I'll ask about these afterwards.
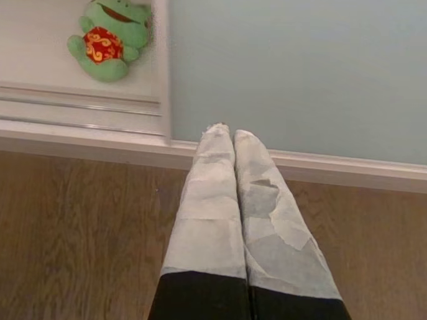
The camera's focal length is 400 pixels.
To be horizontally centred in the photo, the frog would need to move right.
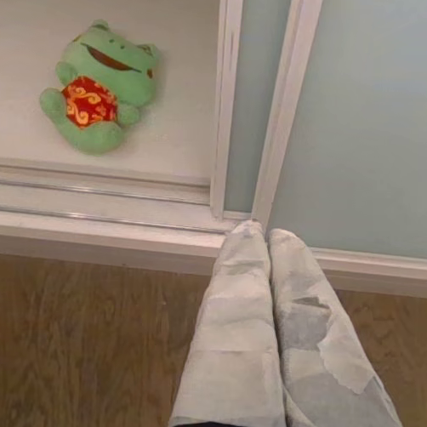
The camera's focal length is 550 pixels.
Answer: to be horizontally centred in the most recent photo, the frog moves right.
